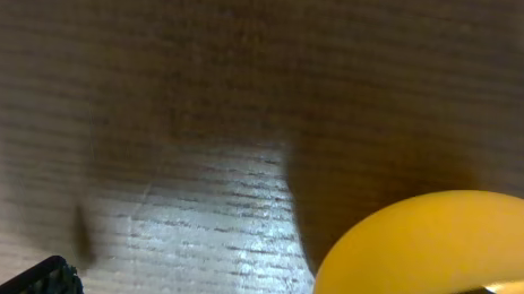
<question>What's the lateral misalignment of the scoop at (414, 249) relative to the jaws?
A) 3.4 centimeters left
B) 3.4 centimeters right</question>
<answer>B</answer>
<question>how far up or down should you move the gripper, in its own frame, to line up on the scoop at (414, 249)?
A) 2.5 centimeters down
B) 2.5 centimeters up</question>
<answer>B</answer>
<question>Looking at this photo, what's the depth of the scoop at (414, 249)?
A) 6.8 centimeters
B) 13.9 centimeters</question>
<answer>A</answer>
